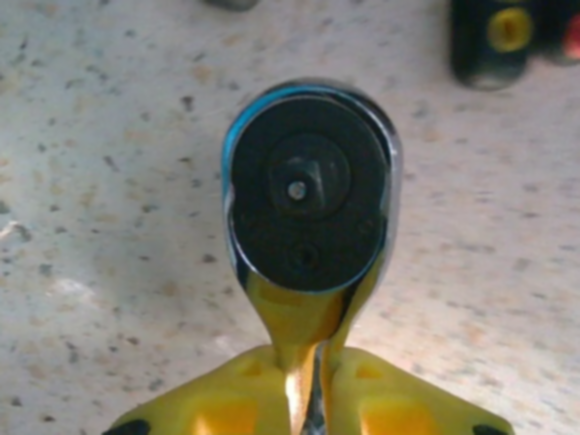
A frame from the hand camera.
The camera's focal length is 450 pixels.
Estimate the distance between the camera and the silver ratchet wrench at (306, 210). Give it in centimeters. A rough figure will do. 7 centimetres
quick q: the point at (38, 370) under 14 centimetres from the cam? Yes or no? yes
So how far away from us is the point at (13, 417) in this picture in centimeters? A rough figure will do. 11 centimetres
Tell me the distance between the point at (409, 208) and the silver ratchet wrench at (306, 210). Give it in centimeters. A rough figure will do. 5 centimetres
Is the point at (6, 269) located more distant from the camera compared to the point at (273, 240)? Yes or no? yes
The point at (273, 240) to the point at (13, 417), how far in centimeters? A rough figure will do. 8 centimetres
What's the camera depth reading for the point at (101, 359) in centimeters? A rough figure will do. 11 centimetres
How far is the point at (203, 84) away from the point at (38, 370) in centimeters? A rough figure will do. 8 centimetres
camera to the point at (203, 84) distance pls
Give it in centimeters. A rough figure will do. 10 centimetres
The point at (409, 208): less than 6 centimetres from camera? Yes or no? no
